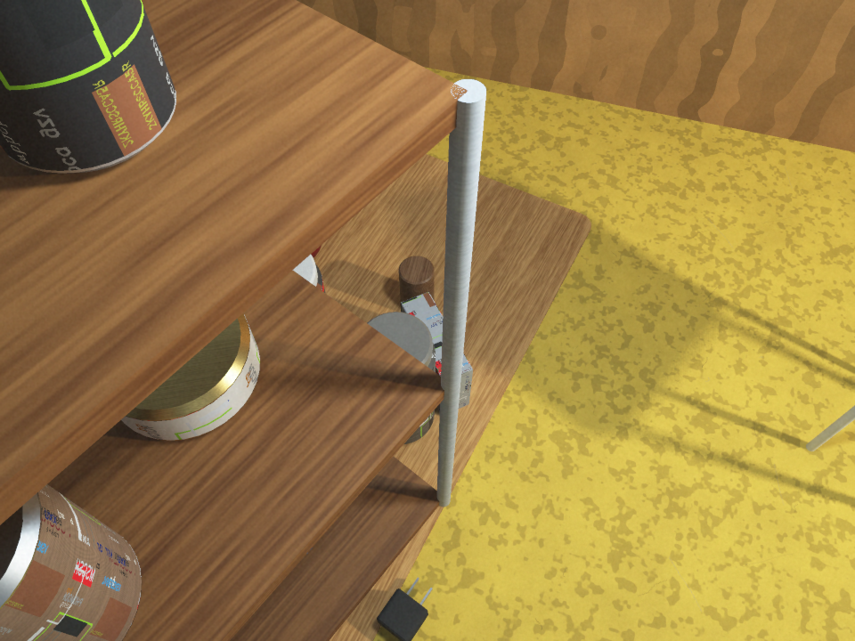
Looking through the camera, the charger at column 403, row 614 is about 0.507 m away.
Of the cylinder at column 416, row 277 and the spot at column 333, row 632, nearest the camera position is the spot at column 333, row 632.
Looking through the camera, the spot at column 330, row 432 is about 0.374 m away.
